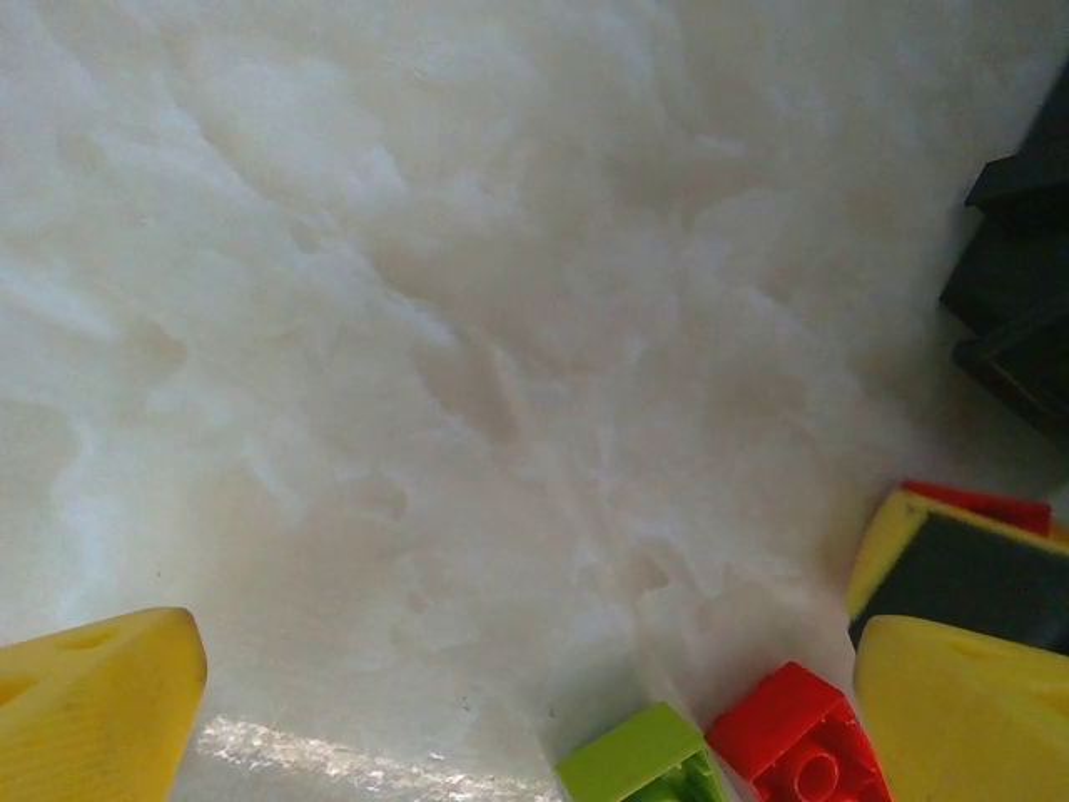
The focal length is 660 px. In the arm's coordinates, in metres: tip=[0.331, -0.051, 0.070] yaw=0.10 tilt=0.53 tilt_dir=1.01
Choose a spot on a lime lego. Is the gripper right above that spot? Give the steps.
Lime lego: pixel (643, 761)
Where the gripper would land: (442, 548)
Error right in the image ≈ 0.042 m
Error up in the image ≈ -0.046 m
Image right, in the arm's axes = (cos(yaw), sin(yaw)) = (cos(0.10), sin(0.10)) = (0.995, 0.100)
Image up, in the arm's axes = (-sin(yaw), cos(yaw)) = (-0.100, 0.995)
Move = error right * image right + error up * image up = 0.042 * (0.995, 0.100) + (-0.046) * (-0.100, 0.995) = (0.046, -0.042) m
Target = tip + move = (0.331, -0.051) + (0.046, -0.042) = (0.377, -0.093) m
Distance to move = sqrt(0.046^2 + (-0.042)^2) = 0.062 m
Lined up (within 0.02 m)? 0.062 >= 0.02, so no
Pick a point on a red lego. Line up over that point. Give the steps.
Red lego: pixel (802, 754)
Where the gripper would land: (442, 548)
Error right in the image ≈ 0.082 m
Error up in the image ≈ -0.051 m
Image right, in the arm's axes = (cos(yaw), sin(yaw)) = (cos(0.10), sin(0.10)) = (0.995, 0.100)
Image up, in the arm's axes = (-sin(yaw), cos(yaw)) = (-0.100, 0.995)
Move = error right * image right + error up * image up = 0.082 * (0.995, 0.100) + (-0.051) * (-0.100, 0.995) = (0.087, -0.043) m
Target = tip + move = (0.331, -0.051) + (0.087, -0.043) = (0.418, -0.094) m
Distance to move = sqrt(0.087^2 + (-0.043)^2) = 0.097 m
Already lined up (within 0.02 m)? 0.097 >= 0.02, so no
